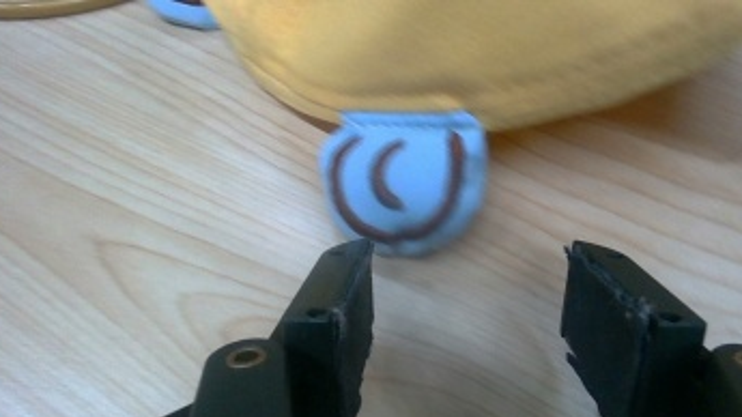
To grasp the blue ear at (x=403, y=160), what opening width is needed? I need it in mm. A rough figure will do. 41
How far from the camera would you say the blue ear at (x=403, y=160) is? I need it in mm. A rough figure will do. 116
